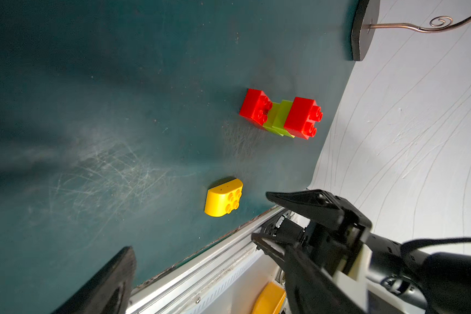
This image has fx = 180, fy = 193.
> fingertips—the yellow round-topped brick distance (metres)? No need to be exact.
approximately 0.13 m
